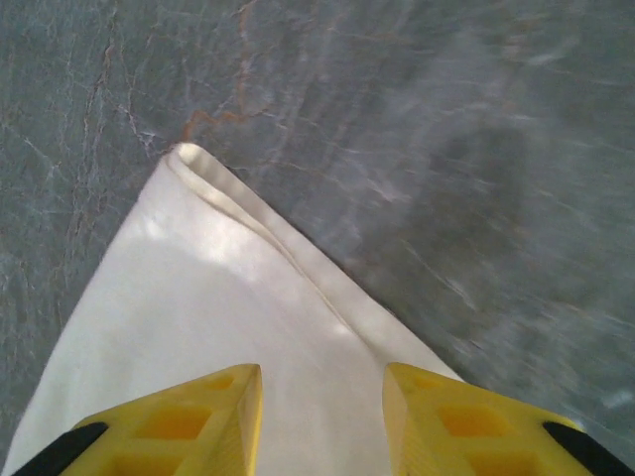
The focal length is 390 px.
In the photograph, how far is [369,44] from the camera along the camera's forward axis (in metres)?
0.12

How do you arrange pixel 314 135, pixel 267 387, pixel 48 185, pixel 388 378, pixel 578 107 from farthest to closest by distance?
pixel 48 185, pixel 267 387, pixel 314 135, pixel 578 107, pixel 388 378

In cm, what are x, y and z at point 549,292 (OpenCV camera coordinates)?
(7.0, 1.8, 11.8)

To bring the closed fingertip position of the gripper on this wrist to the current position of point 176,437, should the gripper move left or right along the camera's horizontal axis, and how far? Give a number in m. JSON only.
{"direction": "left", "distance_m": 0.027}

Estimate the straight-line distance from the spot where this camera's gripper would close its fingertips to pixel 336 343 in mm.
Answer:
53

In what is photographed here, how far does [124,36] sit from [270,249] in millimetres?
106

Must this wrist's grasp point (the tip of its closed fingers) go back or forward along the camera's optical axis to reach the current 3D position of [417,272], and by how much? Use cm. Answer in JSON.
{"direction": "forward", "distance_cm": 3.8}

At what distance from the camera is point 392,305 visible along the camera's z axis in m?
0.14

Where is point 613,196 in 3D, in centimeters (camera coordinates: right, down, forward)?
(8.2, -1.1, 10.8)

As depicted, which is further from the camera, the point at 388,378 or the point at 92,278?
the point at 92,278

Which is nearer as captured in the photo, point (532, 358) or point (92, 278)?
point (532, 358)

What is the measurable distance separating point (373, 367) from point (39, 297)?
0.18m

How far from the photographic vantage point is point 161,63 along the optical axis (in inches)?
6.00

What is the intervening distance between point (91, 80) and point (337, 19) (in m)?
0.11

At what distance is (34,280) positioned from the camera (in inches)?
7.89

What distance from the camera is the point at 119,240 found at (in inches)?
6.87

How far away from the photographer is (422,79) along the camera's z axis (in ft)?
0.40

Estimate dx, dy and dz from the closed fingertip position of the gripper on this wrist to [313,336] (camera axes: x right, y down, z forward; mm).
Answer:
(-4, 4, 55)

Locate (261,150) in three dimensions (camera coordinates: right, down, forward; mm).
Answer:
(-22, -31, 143)

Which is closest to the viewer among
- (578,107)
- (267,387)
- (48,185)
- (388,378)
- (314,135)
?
(388,378)

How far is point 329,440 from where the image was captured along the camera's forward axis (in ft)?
0.50

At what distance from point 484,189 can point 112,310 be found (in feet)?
0.56

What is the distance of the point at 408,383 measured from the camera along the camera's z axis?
0.257ft

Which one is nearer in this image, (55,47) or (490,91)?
(490,91)

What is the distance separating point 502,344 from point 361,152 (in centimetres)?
7.8

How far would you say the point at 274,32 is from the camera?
0.441 feet

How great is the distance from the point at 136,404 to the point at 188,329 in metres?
0.10
